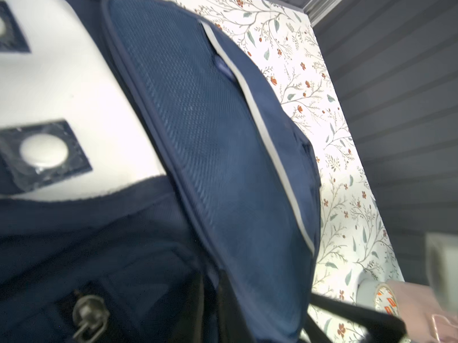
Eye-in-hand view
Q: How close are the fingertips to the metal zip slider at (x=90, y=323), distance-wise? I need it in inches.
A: 1.9
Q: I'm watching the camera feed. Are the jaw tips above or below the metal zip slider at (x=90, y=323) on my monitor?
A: above
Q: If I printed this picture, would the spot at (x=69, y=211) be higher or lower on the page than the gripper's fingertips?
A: higher
